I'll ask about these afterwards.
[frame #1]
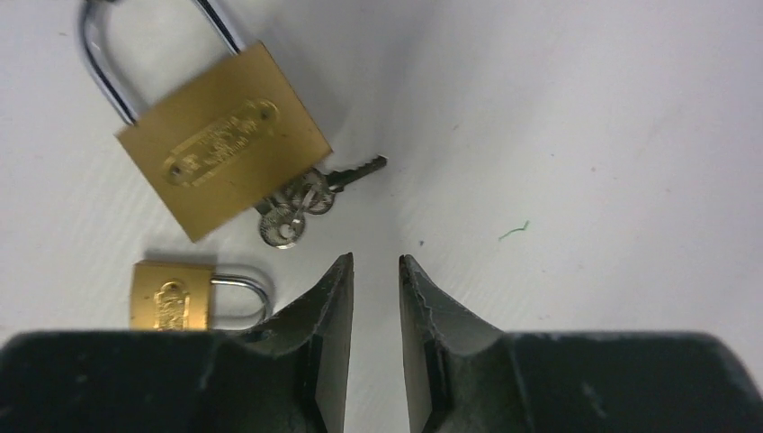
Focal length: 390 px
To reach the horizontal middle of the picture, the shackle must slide right.
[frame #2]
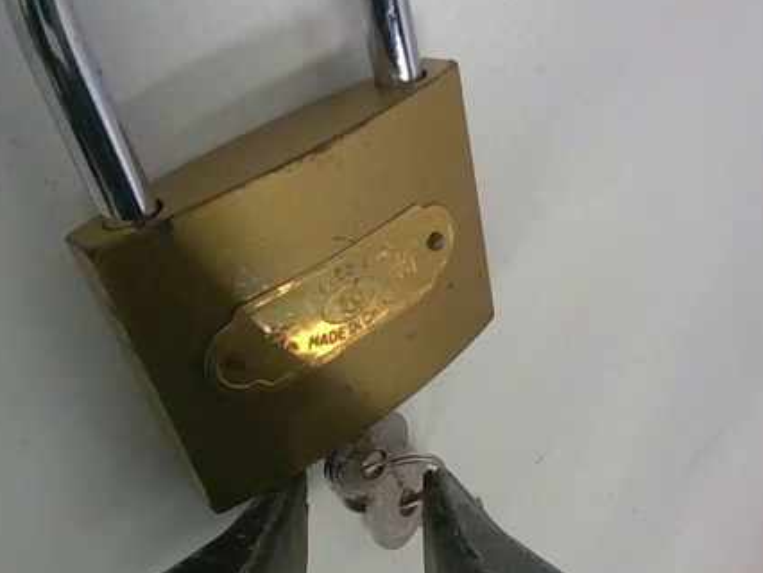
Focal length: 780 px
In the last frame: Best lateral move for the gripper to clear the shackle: right.
